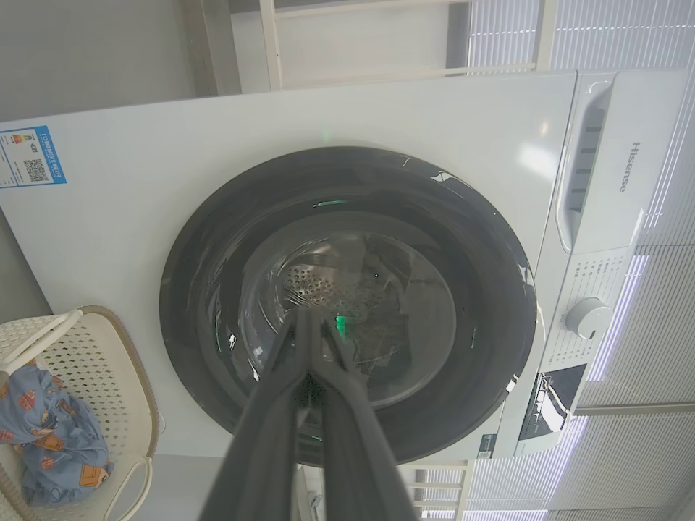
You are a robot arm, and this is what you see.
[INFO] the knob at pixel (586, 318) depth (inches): 19
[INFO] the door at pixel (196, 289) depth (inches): 17
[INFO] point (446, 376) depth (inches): 20
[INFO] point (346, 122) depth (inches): 15
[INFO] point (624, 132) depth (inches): 16
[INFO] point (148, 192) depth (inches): 16
